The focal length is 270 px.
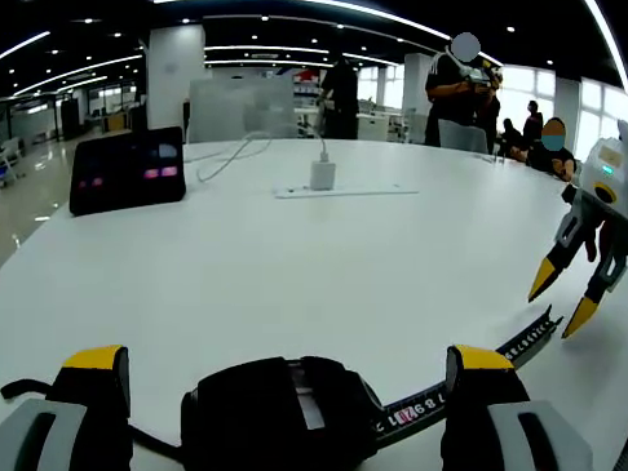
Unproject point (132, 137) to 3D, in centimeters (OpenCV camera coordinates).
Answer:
(-33.5, -18.1, 40.3)

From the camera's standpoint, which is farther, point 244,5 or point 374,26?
point 374,26

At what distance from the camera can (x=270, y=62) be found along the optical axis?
190.57 inches

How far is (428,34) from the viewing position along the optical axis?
3.867 meters

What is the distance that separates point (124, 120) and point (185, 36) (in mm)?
1925

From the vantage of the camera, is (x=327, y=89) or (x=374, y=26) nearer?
(x=327, y=89)

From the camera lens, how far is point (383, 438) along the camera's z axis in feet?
0.417

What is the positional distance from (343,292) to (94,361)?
22.1 centimetres

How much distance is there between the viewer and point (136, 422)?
116 millimetres

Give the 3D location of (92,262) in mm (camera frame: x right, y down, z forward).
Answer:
(-267, 36, 252)

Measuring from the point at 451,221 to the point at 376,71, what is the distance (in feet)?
19.640

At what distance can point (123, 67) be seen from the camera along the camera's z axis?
365.7 centimetres

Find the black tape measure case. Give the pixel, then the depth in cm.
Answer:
(278, 440), 6.7 cm

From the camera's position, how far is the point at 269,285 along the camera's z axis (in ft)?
0.857

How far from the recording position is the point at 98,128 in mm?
3822

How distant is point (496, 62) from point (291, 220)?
6347 millimetres

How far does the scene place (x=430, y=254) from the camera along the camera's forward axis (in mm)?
332
